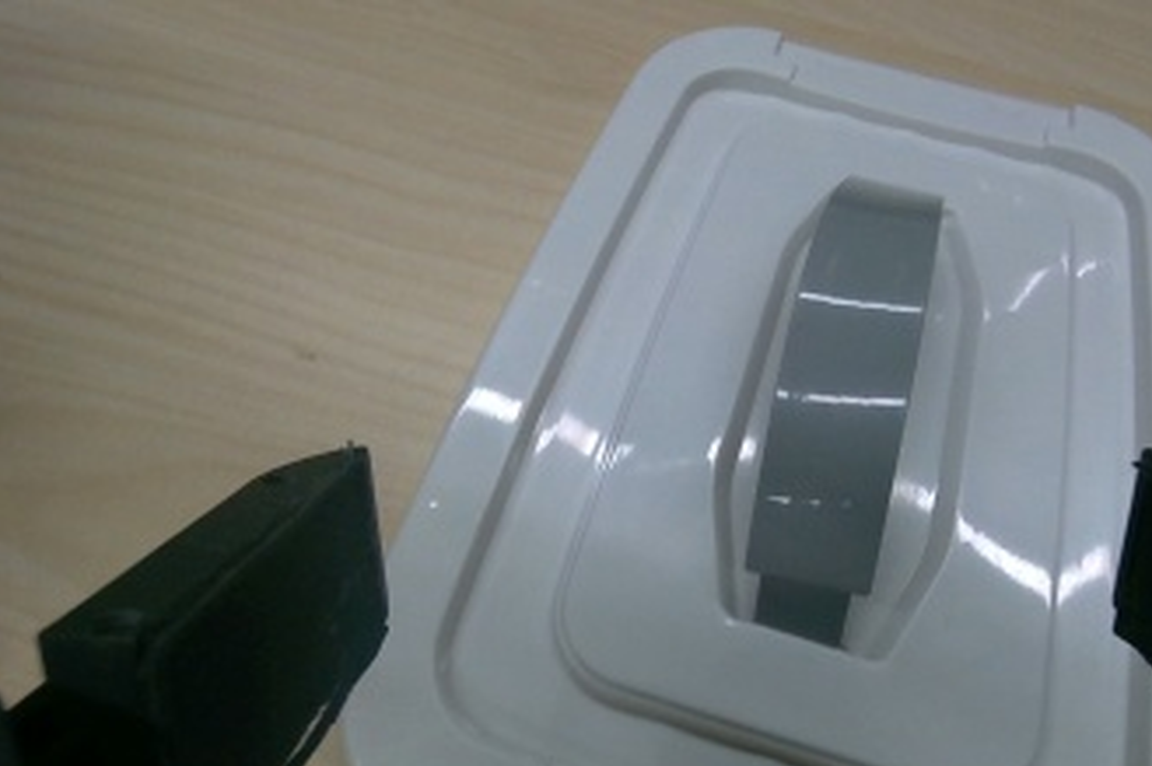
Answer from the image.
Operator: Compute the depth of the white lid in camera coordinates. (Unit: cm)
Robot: 15.8
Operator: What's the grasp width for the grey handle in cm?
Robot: 2.4
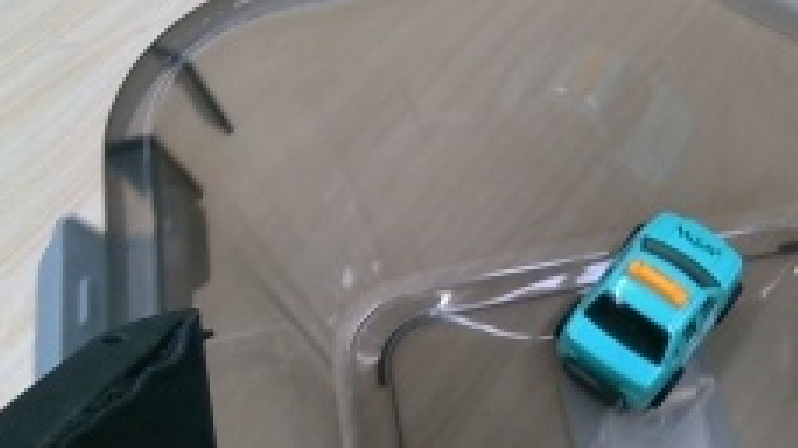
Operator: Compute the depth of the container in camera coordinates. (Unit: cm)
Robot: 19.8
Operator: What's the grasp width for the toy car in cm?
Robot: 3.7
